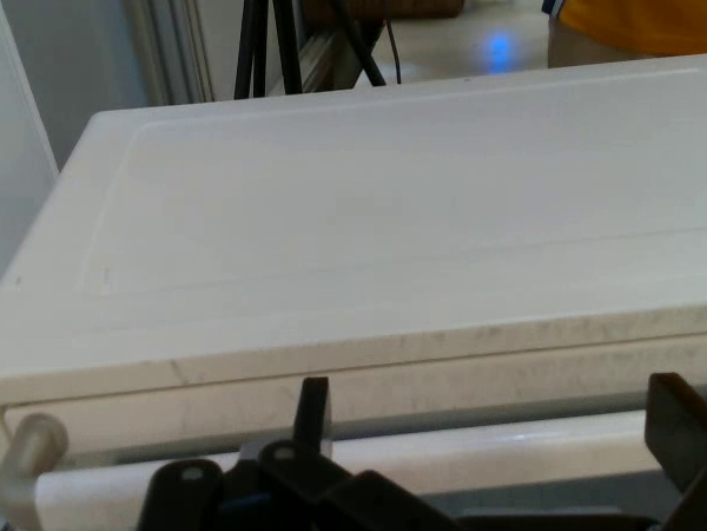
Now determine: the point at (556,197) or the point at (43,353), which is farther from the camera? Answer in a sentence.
The point at (556,197) is farther.
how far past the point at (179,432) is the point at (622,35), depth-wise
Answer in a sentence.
It's 18.3 in deeper.
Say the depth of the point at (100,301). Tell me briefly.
About 13.3 in.
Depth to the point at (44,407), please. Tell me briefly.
12.1 in or so.
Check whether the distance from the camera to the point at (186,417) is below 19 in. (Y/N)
Y.
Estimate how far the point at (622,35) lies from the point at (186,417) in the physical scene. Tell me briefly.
~26.5 in
